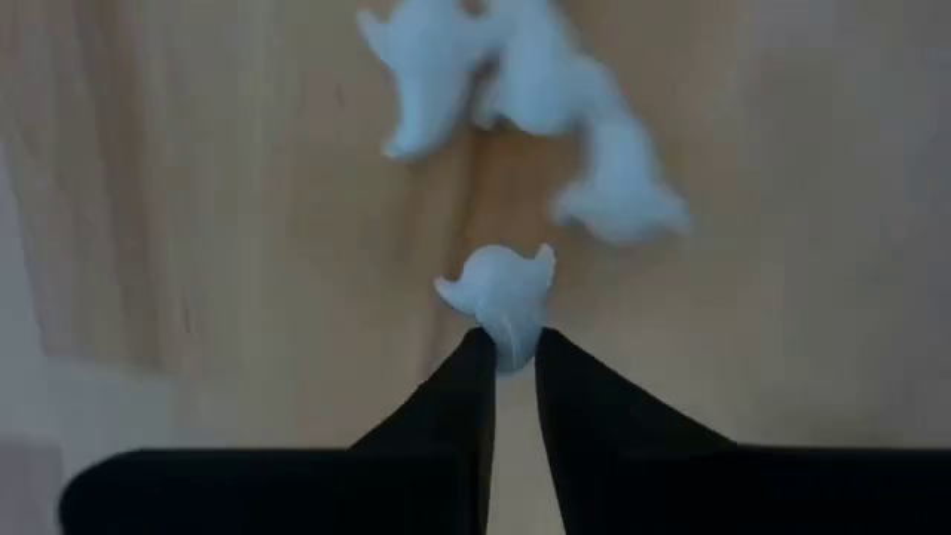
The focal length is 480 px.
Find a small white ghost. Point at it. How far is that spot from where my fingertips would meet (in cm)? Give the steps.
Where the fingertips would meet: pixel (523, 356), depth ≈ 11.0 cm
Small white ghost: pixel (497, 294), depth ≈ 10.4 cm
Forward = object depth - fingertip depth = 10.4 - 11.0 = -0.6 cm
Right of the fingertips ≈ -0.6 cm
Down from the fingertips ≈ -1.4 cm
Straight-line distance = √(forward² + right² + down²) = √((-0.6)² + (-0.6)² + (-1.4)²) = 1.6 cm
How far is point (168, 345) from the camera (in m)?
0.118
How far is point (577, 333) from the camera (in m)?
0.122
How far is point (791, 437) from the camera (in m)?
0.140
